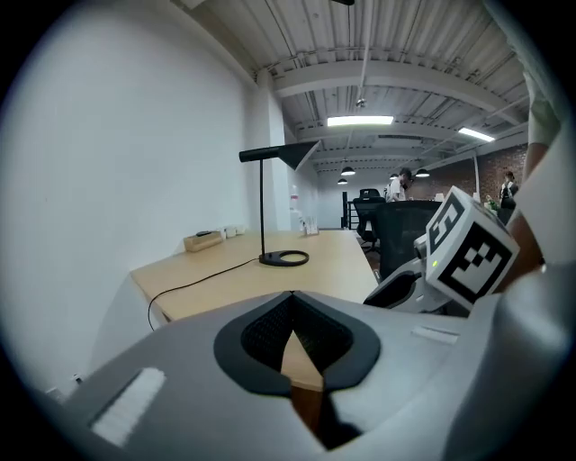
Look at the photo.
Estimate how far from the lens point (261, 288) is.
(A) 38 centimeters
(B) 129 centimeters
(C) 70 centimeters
A
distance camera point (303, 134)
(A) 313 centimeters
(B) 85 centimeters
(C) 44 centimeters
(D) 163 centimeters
A
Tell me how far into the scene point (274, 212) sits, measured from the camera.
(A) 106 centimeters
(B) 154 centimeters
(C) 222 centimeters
B
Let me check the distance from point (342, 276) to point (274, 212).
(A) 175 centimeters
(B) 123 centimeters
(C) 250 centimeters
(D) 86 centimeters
B
